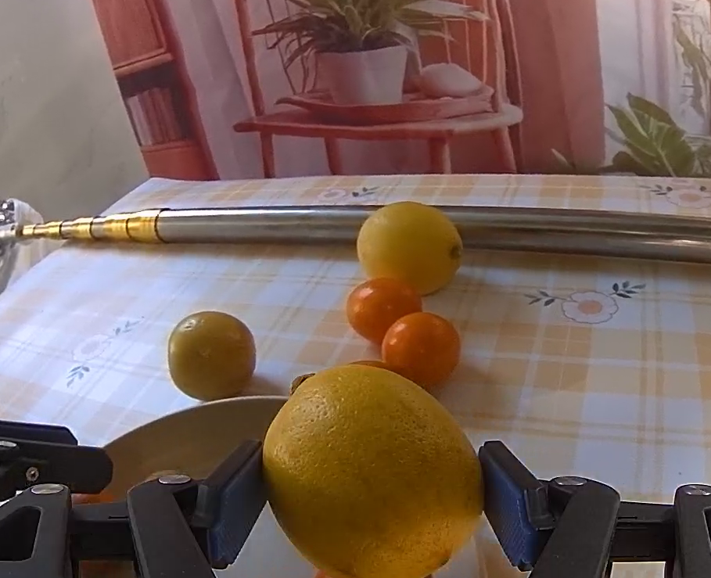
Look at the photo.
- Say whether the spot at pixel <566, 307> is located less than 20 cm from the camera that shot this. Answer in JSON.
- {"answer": false}
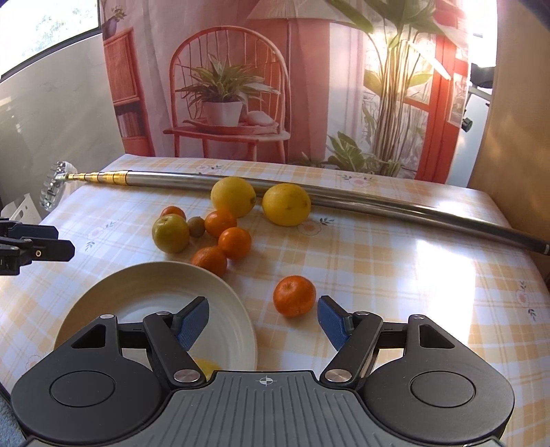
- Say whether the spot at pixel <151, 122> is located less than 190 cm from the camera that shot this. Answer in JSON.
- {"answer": true}
